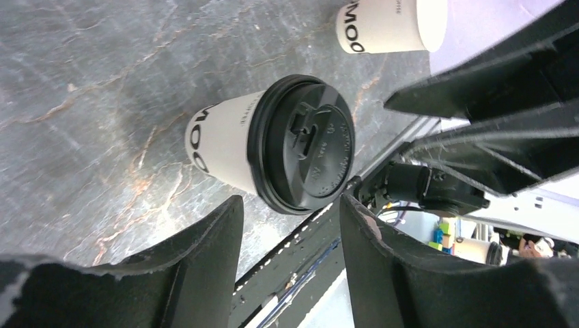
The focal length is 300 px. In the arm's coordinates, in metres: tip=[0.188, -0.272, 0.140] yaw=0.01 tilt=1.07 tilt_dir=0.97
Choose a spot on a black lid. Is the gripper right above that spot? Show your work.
Black lid: pixel (300, 145)
Going straight down, the gripper lands at: (252, 194)
Error right in the image ≈ 0.021 m
Error up in the image ≈ 0.028 m
Image right, in the arm's axes = (cos(yaw), sin(yaw)) = (cos(0.01), sin(0.01)) = (1.000, 0.010)
Image up, in the arm's axes = (-sin(yaw), cos(yaw)) = (-0.010, 1.000)
Move = error right · image right + error up · image up = 0.021 · (1.000, 0.010) + 0.028 · (-0.010, 1.000) = (0.021, 0.028) m
Goal = tip + move = (0.188, -0.272) + (0.021, 0.028) = (0.209, -0.244) m
Distance to move = √(0.021² + 0.028²) = 0.035 m
Lined up (within 0.02 m)? 0.035 ≥ 0.02, so no
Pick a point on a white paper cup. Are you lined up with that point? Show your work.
White paper cup: pixel (382, 26)
Going straight down, the gripper lands at: (252, 194)
Error right in the image ≈ 0.215 m
Error up in the image ≈ 0.159 m
Image right, in the arm's axes = (cos(yaw), sin(yaw)) = (cos(0.01), sin(0.01)) = (1.000, 0.010)
Image up, in the arm's axes = (-sin(yaw), cos(yaw)) = (-0.010, 1.000)
Move = error right · image right + error up · image up = 0.215 · (1.000, 0.010) + 0.159 · (-0.010, 1.000) = (0.213, 0.161) m
Goal = tip + move = (0.188, -0.272) + (0.213, 0.161) = (0.401, -0.111) m
Distance to move = √(0.213² + 0.161²) = 0.267 m
Lined up (within 0.02 m)? 0.267 ≥ 0.02, so no
